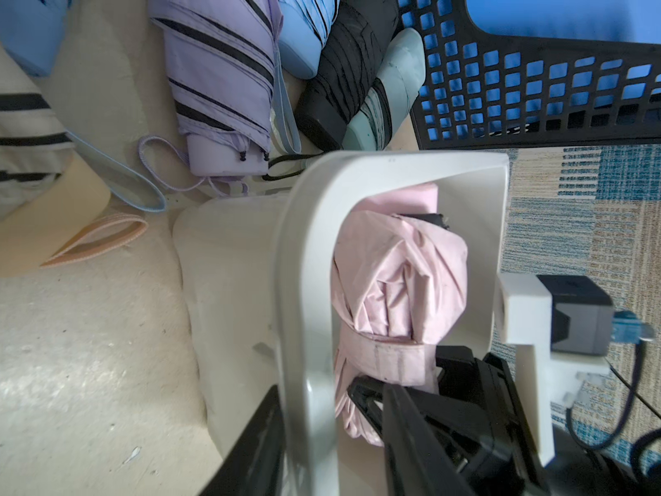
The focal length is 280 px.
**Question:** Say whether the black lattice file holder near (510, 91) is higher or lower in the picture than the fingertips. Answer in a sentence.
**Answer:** In the picture, the black lattice file holder near (510, 91) appears higher than the fingertips.

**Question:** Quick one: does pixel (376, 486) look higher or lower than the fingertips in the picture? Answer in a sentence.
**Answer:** Pixel (376, 486) is lower in the picture.

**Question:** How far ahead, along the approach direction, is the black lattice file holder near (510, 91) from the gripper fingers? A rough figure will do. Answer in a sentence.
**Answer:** Moving straight along its axis, the tool tip reaches the level of the black lattice file holder near (510, 91) after 12 in.

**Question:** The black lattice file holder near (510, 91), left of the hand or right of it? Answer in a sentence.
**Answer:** From the hand's current position, the black lattice file holder near (510, 91) is to the right.

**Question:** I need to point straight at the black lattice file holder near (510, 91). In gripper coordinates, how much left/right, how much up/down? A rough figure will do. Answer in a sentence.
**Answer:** The sideways and vertical offset from the gripper's axis to the black lattice file holder near (510, 91) is 8 in to the right and 3 in up.

